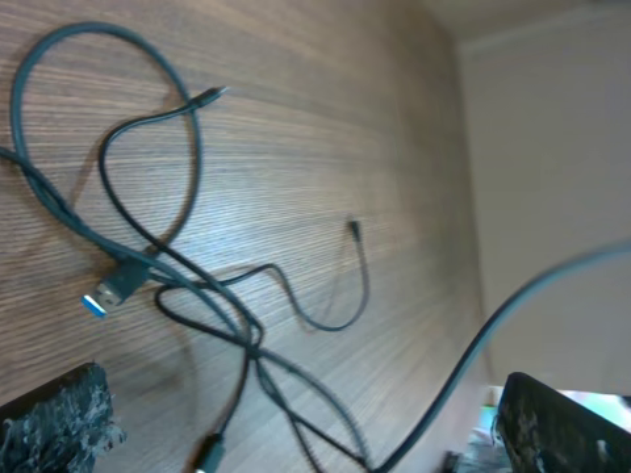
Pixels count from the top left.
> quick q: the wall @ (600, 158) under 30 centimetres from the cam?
no
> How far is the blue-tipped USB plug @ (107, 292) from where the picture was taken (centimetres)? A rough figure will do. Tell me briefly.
Approximately 19 centimetres.
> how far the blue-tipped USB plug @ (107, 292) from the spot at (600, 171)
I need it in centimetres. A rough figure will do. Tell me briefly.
Close to 90 centimetres.
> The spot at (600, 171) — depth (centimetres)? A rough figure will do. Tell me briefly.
Approximately 81 centimetres.
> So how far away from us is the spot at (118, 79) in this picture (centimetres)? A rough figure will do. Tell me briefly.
Close to 22 centimetres.
